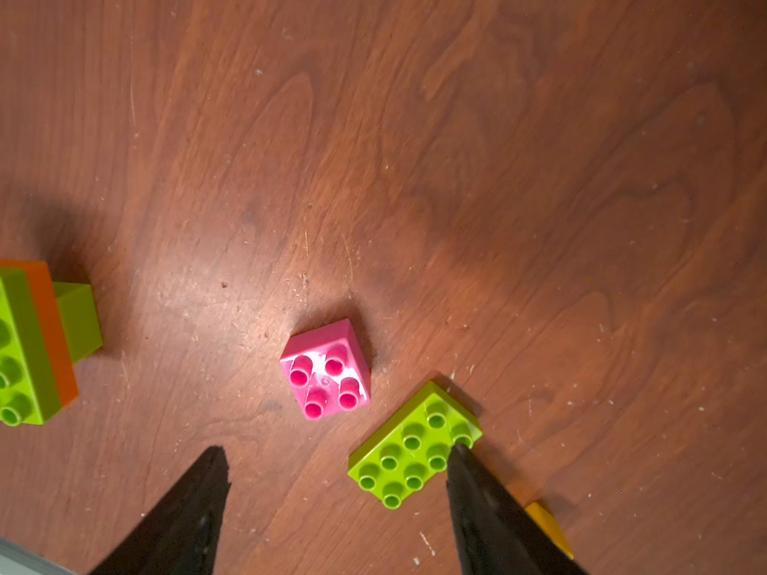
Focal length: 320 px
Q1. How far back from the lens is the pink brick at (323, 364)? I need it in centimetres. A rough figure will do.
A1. 14 centimetres.

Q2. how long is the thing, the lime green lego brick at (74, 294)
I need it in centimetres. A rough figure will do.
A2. 3 centimetres.

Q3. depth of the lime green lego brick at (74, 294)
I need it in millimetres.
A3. 152 millimetres.

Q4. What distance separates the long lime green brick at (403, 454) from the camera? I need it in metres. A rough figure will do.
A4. 0.16 metres.

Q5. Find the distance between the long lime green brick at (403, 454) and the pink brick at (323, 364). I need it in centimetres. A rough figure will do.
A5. 6 centimetres.

